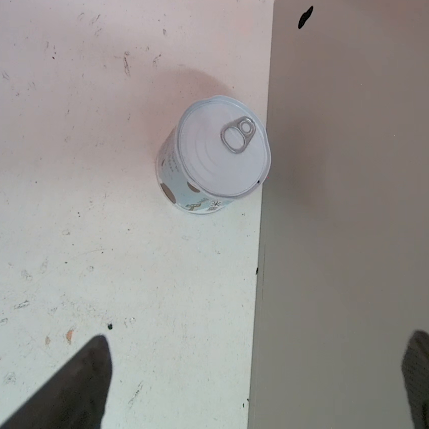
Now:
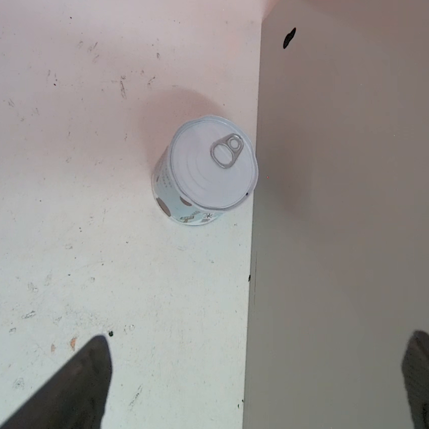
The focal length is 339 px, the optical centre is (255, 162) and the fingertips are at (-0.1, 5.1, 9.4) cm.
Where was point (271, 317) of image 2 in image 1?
[280, 314]
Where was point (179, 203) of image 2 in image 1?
[186, 189]
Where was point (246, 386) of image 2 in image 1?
[251, 384]
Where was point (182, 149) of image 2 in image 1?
[190, 131]
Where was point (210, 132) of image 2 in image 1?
[221, 114]
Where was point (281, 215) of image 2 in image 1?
[291, 207]
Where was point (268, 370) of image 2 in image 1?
[277, 369]
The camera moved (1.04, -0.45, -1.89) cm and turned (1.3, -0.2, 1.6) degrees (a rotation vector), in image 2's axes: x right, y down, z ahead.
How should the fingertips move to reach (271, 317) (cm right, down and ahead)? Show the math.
Match in image 1: (280, 314)
Lens distortion: small
With the camera's turn undone = (280, 314) rotated by (-1.3, 0.2, -1.6) degrees = (286, 323)
Disparity in x = 286 − 271 = 15 px
Pixels from centre = 286 − 255 = 31 px
Depth = (focal length × move right − pixels from centre × move ahead) / disparity = (339 × 1.04 − 31 × (-1.89)) / 15 = (352.56 − (-58.59)) / 15 = 411.15 / 15 = 27.4 cm
Right of the camera ≈ 1.3 cm
Down from the camera ≈ 11.8 cm
From the fingertips = (right, down, depth) − fingertips = (1.3, 11.8, 27.4) − (-0.1, 5.1, 9.4) = (1.4, 6.7, 18.0) cm
Is that point where the fingertips would close? no
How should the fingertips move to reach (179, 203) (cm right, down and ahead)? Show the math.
Match in image 1: (186, 189)
Lens distortion: small
With the camera's turn undone = (186, 189) rotated by (-1.3, 0.2, -1.6) degrees = (188, 199)
Disparity in x = 188 − 179 = 9 px, too small to triangulate
Depth by eye ≈ 25.9 cm
Right of the camera ≈ -5.8 cm
Down from the camera ≈ 2.9 cm
From the fingertips = (right, down, depth) − fingertips = (-5.8, 2.9, 25.9) − (-0.1, 5.1, 9.4) = (-5.7, -2.2, 16.5) cm
Is that point where the fingertips would close? no
